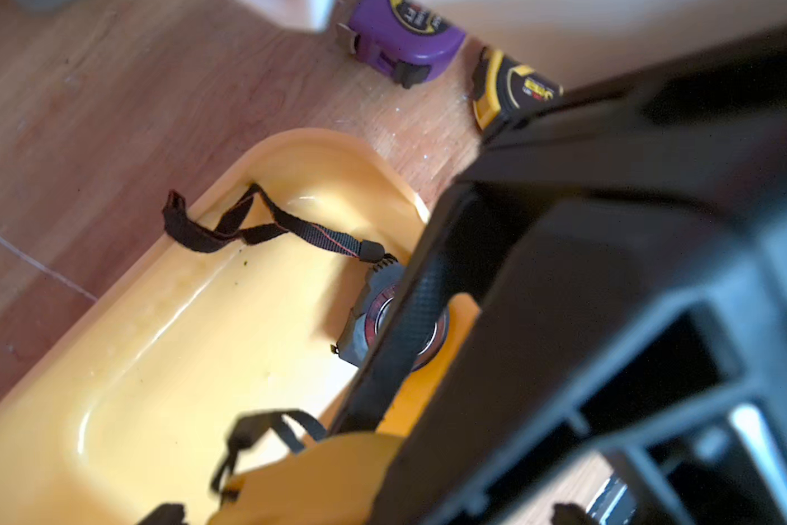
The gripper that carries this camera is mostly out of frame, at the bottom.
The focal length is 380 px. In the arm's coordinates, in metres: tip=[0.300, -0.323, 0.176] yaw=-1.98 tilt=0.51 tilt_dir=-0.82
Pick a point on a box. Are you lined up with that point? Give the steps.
Box: pixel (168, 361)
Where the gripper would land: (309, 390)
Gap right in the image ≈ -0.086 m
Gap up in the image ≈ 0.020 m
Image right, in the arm's axes = (cos(yaw), sin(yaw)) = (cos(-1.98), sin(-1.98)) = (-0.398, -0.917)
Image up, in the arm's axes = (-sin(yaw), cos(yaw)) = (0.917, -0.398)
Move = gap right × image right + gap up × image up = -0.086 × (-0.398, -0.917) + 0.020 × (0.917, -0.398) = (0.053, 0.071) m
New position = tip + move = (0.300, -0.323) + (0.053, 0.071) = (0.353, -0.252) m
Distance to move = √(0.053² + 0.071²) = 0.089 m
Lined up (within 0.02 m)? 0.089 ≥ 0.02, so no
